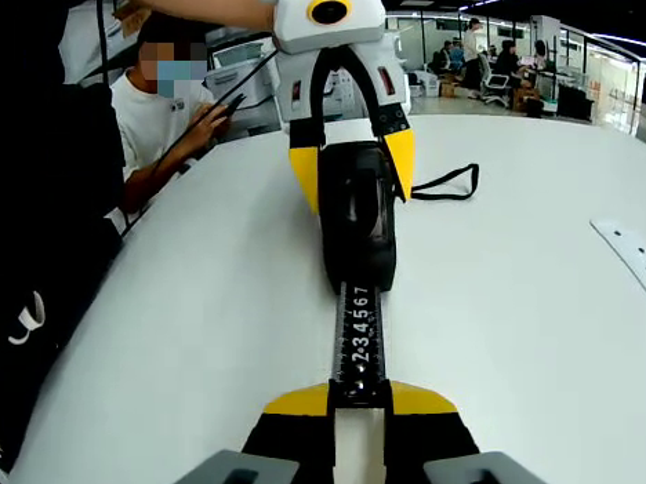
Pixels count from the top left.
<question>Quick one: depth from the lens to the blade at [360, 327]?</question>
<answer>Roughly 14.4 cm</answer>
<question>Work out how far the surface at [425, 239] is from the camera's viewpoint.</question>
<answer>Roughly 22.8 cm</answer>
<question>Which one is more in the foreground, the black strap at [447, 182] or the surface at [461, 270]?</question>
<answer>The surface at [461, 270]</answer>
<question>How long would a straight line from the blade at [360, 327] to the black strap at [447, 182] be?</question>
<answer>Roughly 22.6 cm</answer>
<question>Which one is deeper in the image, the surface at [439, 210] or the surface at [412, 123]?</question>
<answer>The surface at [412, 123]</answer>
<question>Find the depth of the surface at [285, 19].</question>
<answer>Roughly 16.3 cm</answer>
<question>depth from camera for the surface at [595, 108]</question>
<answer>Roughly 297.5 cm</answer>
